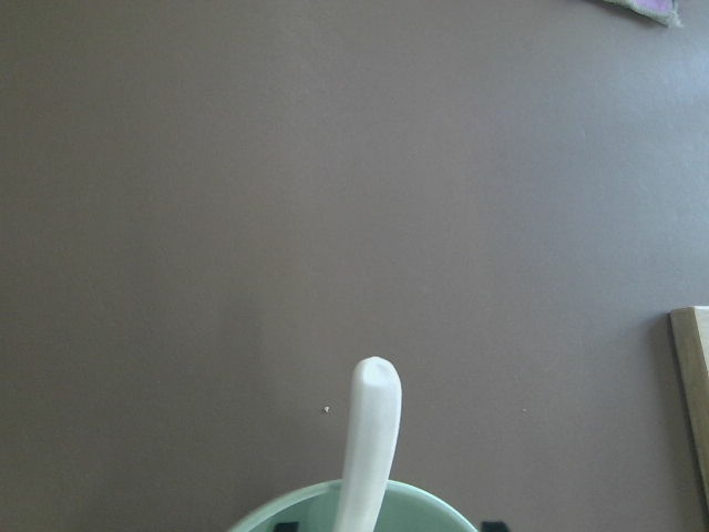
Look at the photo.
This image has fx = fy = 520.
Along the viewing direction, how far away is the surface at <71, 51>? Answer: roughly 0.230 metres
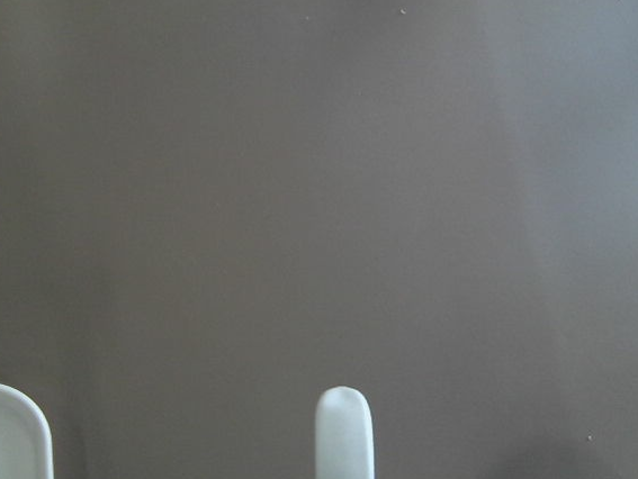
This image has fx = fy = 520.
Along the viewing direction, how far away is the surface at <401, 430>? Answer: roughly 0.310 metres
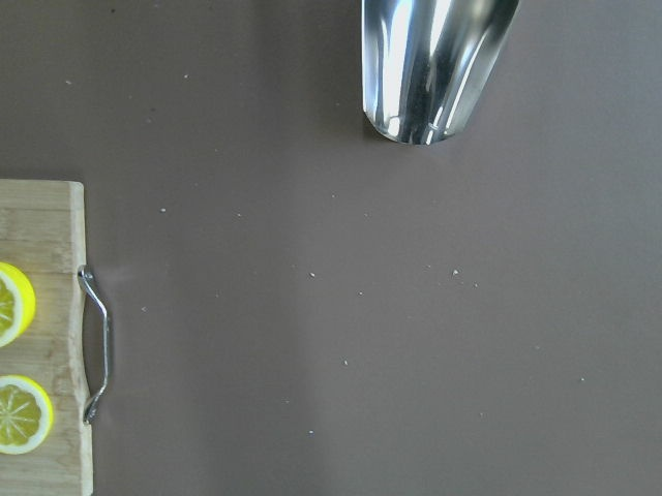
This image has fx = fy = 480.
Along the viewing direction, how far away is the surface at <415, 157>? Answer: roughly 0.337 metres
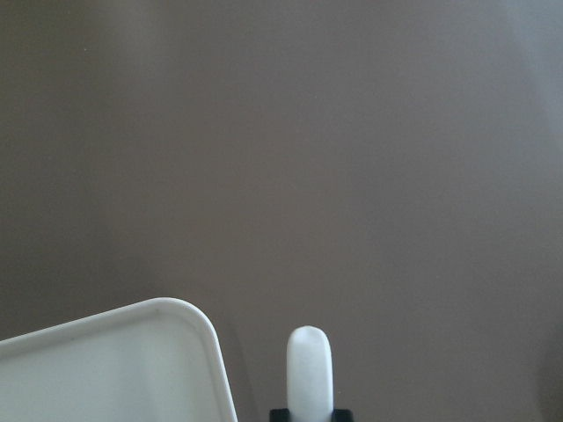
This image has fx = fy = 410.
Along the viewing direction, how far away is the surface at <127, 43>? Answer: roughly 0.294 metres
